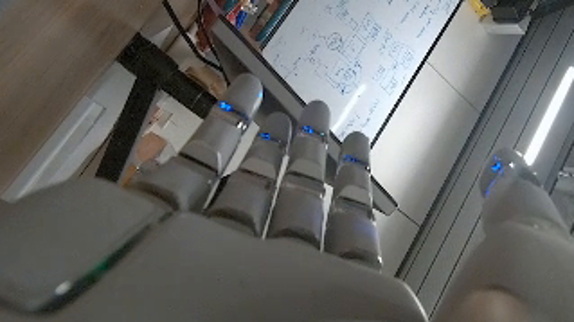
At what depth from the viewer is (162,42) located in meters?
0.729

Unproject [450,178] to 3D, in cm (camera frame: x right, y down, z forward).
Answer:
(109.7, 11.3, 250.2)

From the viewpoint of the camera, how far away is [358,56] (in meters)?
2.139

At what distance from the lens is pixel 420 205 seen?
2510 millimetres

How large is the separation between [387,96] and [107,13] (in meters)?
1.940

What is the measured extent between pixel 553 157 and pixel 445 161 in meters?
0.790

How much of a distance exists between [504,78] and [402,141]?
0.924 m

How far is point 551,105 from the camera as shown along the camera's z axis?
1.836 metres

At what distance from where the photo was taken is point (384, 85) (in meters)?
2.182

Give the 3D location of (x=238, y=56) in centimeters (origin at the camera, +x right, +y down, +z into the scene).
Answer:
(-6.0, -13.3, 56.7)

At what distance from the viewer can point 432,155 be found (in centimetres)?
251.3

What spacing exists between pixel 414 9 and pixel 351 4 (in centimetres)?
39.2

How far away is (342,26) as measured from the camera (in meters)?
2.105

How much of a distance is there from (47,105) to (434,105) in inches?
94.72

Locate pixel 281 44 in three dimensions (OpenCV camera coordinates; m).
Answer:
(-0.011, -0.551, 2.052)

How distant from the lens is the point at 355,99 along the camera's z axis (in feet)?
7.070

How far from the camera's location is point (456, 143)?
2.548 metres
